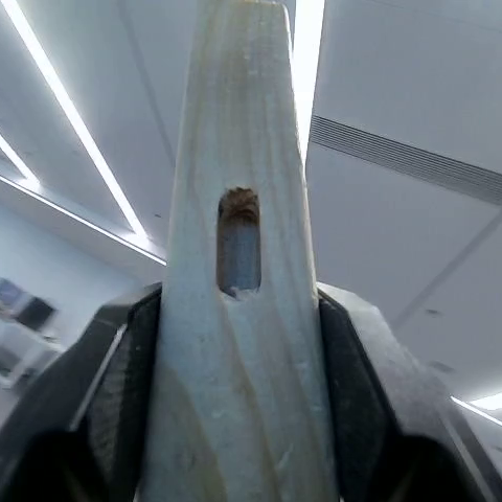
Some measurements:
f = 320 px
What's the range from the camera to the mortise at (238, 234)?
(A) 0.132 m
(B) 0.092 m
B
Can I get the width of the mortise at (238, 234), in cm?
1.2 cm.
